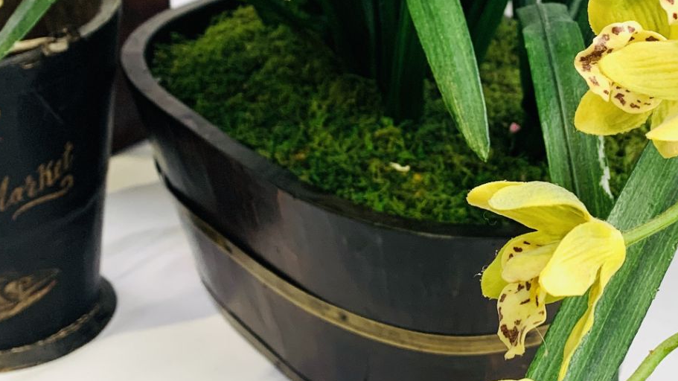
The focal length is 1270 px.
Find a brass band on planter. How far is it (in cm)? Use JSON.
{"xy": [341, 315], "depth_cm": 74.6}
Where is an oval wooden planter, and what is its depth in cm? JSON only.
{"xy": [327, 270], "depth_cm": 72.7}
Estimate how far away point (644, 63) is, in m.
0.417
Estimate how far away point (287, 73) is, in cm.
86.6
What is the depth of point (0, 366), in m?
0.849
